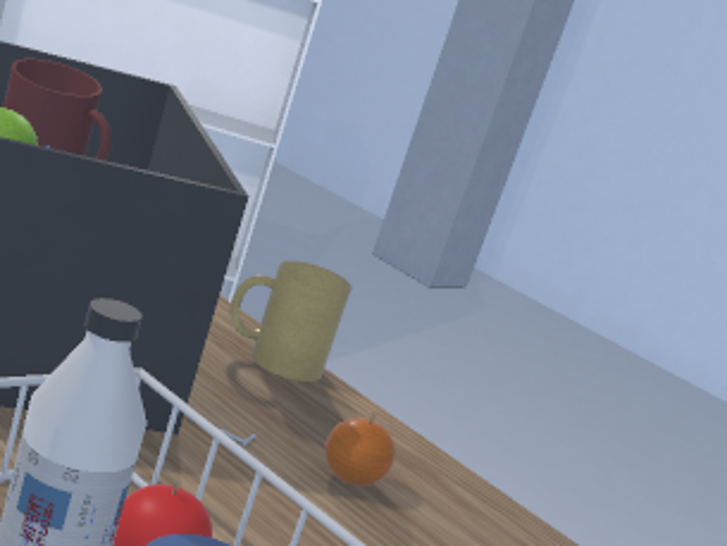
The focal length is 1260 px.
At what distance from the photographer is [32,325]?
3.283 feet

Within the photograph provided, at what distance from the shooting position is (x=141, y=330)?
103.0 centimetres

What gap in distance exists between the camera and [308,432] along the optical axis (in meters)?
1.17

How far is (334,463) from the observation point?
107.3 centimetres

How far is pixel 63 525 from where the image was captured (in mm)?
707

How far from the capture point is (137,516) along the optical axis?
0.82 meters

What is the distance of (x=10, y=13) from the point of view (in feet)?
8.92
